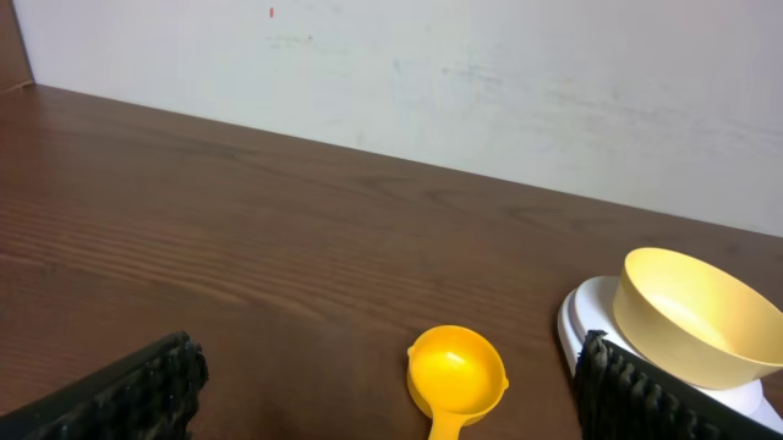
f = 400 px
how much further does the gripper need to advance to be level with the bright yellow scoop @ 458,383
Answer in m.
Looks like 0.133m.
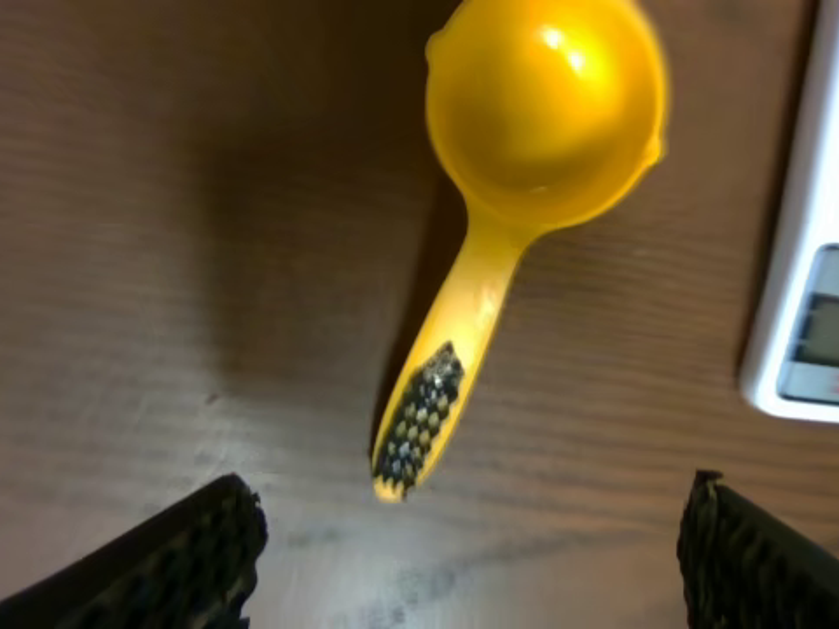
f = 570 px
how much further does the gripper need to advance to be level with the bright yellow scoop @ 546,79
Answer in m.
Looks like 0.115m.
